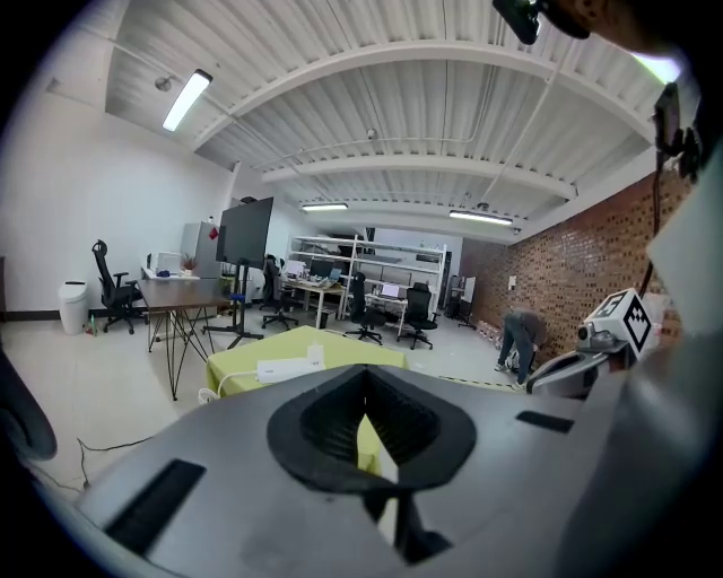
[request] how far between the counter at (244, 368) and the power strip at (282, 368)
Spell it out.
[reply] Thirteen centimetres
[request] Quick one: depth of the spot at (379, 237)? Spell it out.
[reply] Five hundred eighty-eight centimetres
[request] I'd like the distance from the camera to the charger at (315, 357). Spell it out.
[reply] Fifty-six centimetres
[request] What's the depth to the power strip at (282, 368)? Spell it out.
[reply] Forty-six centimetres
